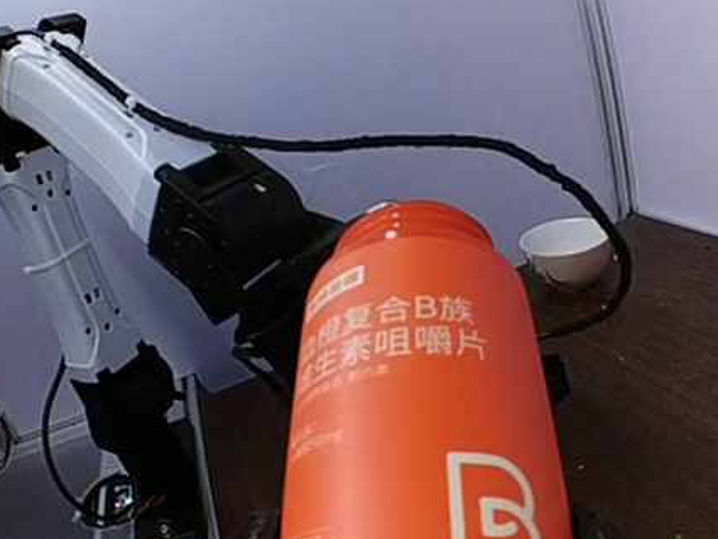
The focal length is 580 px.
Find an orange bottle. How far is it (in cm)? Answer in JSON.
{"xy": [428, 529], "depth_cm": 7.1}
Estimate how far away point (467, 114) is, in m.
0.80
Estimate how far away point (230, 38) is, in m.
0.64
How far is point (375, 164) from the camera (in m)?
0.76
